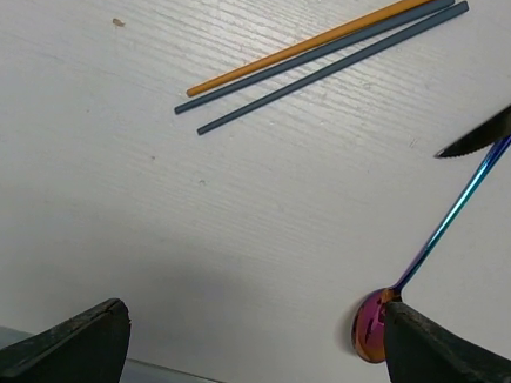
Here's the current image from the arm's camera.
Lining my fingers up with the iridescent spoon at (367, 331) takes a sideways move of 7 centimeters right.
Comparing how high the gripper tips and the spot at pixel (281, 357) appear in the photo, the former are higher.
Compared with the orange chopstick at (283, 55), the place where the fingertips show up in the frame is lower.
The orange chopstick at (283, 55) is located 20 centimeters from the end effector's fingertips.
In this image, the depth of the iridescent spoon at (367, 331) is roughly 31 centimeters.
